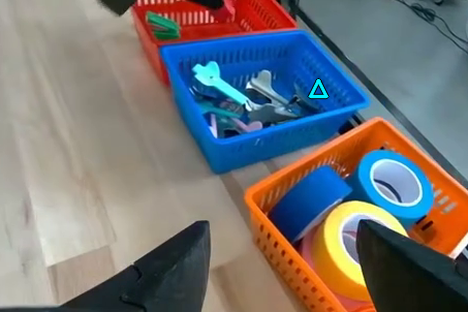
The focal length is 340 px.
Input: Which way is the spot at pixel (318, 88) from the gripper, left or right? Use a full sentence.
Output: For alignment with the spot at pixel (318, 88), the direction of travel is right.
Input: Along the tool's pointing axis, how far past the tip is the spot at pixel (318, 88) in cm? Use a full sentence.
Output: The forward distance from the fingertips along the tool axis to the spot at pixel (318, 88) is 25.0 cm.
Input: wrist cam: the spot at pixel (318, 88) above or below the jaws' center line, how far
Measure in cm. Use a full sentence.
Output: In the wrist camera image, the vertical offset of the spot at pixel (318, 88) from the gripper's pointing line is 2.1 cm up.
